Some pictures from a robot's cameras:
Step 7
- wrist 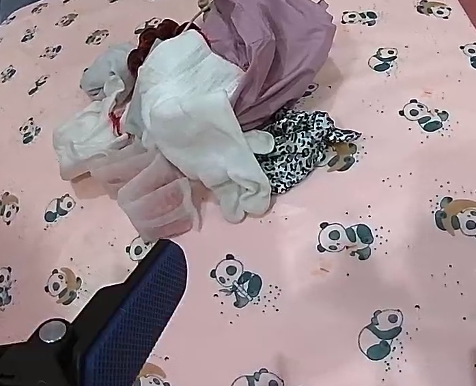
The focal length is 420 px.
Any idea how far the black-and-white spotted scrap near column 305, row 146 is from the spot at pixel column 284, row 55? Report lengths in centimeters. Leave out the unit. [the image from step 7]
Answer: 6.3
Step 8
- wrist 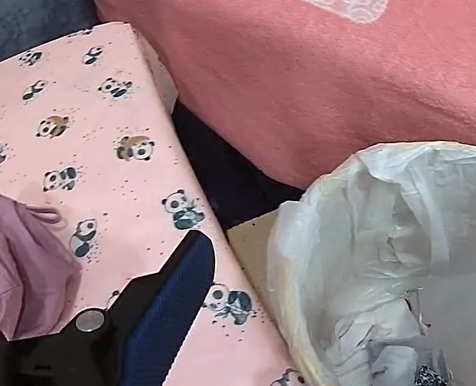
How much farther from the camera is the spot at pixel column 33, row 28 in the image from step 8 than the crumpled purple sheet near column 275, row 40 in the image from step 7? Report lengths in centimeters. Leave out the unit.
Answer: 41.9
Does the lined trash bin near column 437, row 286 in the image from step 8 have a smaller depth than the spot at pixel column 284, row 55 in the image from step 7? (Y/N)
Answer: N
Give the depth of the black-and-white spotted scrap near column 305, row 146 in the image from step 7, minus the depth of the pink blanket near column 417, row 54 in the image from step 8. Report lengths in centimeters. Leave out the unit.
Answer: -6.5
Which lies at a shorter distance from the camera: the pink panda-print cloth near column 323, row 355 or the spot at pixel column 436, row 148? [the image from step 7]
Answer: pink panda-print cloth near column 323, row 355
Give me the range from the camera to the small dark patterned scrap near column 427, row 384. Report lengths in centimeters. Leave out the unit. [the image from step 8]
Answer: 38.6
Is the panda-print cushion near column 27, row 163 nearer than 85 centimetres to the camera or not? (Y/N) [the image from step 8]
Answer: Y
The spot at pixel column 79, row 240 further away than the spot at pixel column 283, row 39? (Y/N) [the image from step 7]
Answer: Y
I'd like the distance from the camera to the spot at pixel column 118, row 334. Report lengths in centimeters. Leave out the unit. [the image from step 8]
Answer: 8.5
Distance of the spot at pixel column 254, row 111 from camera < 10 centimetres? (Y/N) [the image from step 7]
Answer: N
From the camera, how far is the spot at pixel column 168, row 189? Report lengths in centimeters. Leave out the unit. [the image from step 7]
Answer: 27.7
